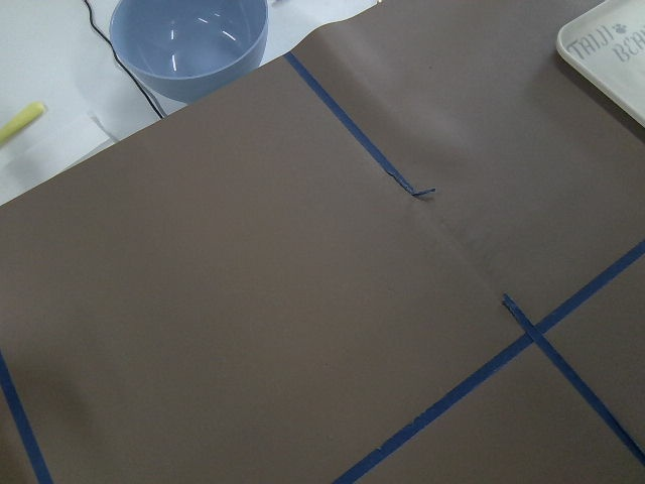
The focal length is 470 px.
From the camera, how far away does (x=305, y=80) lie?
1.723 ft

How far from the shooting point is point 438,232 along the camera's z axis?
0.45 m

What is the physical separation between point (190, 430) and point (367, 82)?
39.3cm

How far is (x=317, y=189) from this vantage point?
0.47 metres

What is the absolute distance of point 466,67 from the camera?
0.53 m

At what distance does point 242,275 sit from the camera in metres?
0.44

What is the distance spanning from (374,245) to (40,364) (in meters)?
0.32

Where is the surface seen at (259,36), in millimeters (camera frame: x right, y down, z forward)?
(-73, -240, 542)

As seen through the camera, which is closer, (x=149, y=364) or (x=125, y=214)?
(x=149, y=364)

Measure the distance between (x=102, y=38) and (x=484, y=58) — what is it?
21.09 inches

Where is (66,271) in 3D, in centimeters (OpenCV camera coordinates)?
(-24.3, 2.5, 44.2)

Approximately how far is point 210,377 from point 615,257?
15.03 inches

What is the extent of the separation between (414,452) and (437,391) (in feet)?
0.17

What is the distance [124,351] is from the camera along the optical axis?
41.1 centimetres

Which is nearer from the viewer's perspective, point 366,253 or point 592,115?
point 366,253

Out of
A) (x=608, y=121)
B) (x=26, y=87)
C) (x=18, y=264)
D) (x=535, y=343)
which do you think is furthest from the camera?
(x=26, y=87)

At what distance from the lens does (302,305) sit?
0.42 m

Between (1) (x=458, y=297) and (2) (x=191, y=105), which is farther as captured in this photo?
(2) (x=191, y=105)

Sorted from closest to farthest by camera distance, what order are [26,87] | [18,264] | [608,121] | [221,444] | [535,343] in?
[221,444] < [535,343] < [18,264] < [608,121] < [26,87]

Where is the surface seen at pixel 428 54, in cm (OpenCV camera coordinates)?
(12.1, -21.7, 53.5)

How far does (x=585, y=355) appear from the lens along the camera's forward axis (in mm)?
399

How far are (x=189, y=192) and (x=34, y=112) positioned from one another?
0.33 m

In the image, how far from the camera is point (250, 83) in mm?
525
